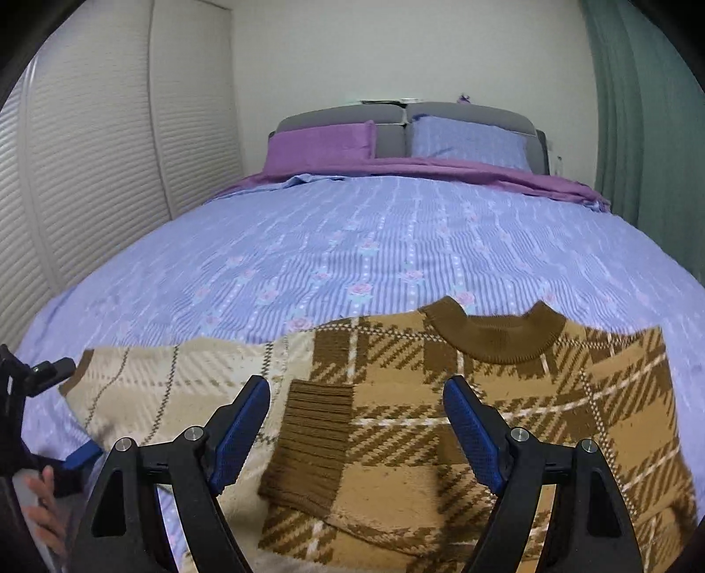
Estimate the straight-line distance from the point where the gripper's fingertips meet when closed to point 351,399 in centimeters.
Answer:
5.3

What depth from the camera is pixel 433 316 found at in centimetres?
22.6

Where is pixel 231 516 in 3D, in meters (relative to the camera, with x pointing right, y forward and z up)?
(-0.070, 0.106, -0.122)

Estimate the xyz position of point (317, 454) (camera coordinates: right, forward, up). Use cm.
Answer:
(-2.2, 14.3, -9.1)

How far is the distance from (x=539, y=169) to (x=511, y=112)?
1.540 ft

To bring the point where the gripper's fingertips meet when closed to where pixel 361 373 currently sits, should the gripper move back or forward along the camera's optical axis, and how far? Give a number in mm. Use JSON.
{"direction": "forward", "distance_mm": 60}

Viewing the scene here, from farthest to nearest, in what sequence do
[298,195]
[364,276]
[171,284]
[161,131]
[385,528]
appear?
[161,131] > [298,195] > [171,284] > [364,276] > [385,528]

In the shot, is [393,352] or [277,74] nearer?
[393,352]

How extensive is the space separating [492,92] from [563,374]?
6.803 ft

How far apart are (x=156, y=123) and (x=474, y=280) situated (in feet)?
6.315

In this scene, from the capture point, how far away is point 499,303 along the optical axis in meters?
0.239

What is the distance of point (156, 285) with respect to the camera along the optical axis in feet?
1.186

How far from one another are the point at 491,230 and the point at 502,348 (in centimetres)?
26.3

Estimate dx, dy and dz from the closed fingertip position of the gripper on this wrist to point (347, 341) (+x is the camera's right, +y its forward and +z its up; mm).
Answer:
(-7, 83, 5)

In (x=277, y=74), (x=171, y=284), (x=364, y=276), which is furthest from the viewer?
(x=277, y=74)

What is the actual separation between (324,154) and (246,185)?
0.591m

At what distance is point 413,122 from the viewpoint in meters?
1.370

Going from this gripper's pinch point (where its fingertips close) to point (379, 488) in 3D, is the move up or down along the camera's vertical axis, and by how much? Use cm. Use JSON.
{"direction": "down", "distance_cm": 6.7}

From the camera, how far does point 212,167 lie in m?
1.693

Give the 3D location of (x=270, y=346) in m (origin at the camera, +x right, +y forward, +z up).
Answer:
(-0.071, 0.219, -0.037)

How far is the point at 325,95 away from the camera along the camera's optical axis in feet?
5.319

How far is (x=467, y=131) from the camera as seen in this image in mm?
1247

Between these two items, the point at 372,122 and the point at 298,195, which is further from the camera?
the point at 372,122

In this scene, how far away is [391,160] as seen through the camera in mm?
1039

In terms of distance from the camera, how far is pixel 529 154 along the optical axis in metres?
1.197

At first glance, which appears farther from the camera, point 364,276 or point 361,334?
point 364,276

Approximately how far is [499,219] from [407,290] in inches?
11.40
